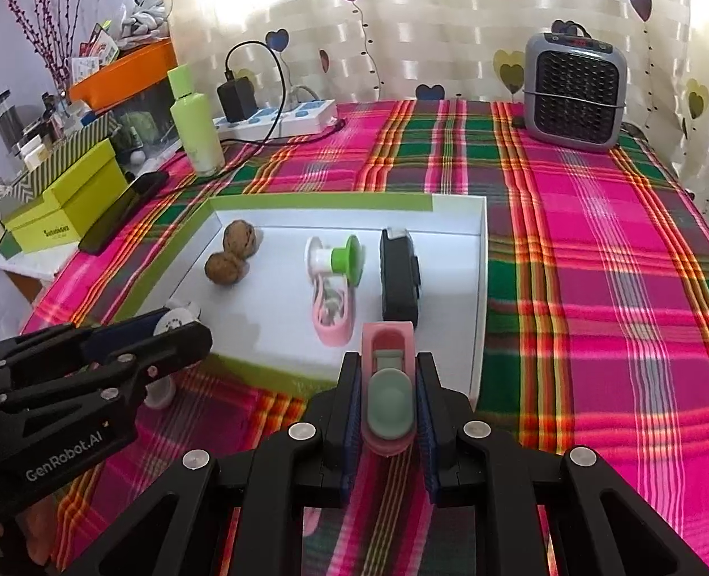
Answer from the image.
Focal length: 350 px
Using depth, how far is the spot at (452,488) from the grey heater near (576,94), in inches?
14.8in.
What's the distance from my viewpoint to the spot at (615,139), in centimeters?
27.7cm.
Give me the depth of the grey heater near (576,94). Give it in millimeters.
264mm.
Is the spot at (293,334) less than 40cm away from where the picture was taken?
Yes.
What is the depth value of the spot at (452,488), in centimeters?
6.3cm.
